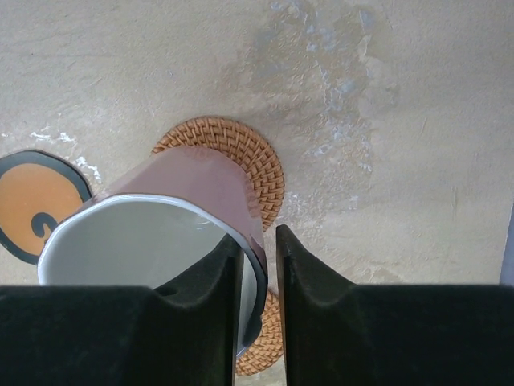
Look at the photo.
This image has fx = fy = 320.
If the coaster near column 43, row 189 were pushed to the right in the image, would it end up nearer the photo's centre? yes
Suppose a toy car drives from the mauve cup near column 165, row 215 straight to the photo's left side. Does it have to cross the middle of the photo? no
